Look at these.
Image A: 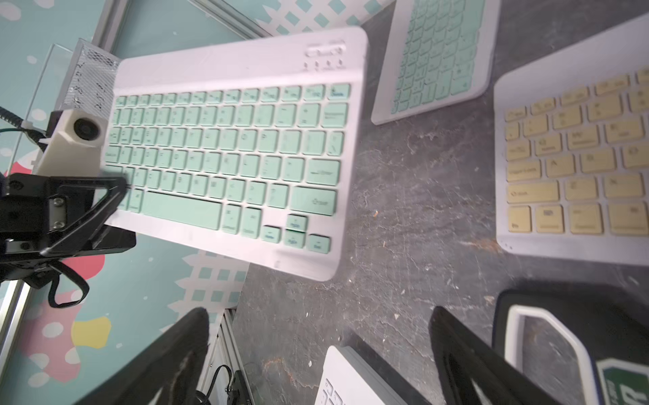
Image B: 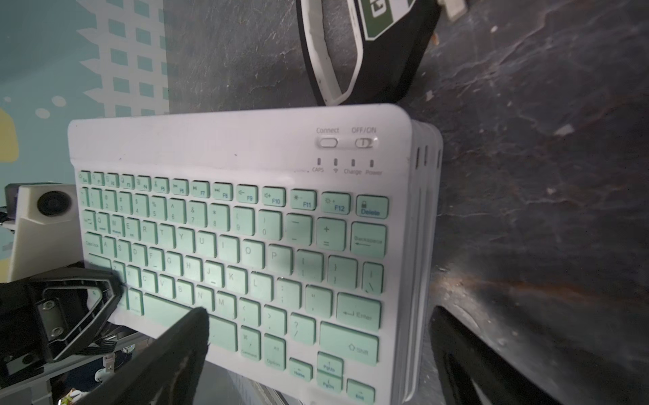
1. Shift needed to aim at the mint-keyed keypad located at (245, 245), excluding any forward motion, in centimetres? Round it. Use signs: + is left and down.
(4, -1)
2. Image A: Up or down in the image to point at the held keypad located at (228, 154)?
up
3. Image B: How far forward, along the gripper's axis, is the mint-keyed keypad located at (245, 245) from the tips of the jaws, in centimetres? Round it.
4
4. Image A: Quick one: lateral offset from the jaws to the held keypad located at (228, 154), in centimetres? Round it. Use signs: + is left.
7
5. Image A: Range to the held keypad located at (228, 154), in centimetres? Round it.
17
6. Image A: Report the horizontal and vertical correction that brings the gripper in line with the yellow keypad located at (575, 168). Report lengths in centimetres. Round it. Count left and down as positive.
(-18, -3)
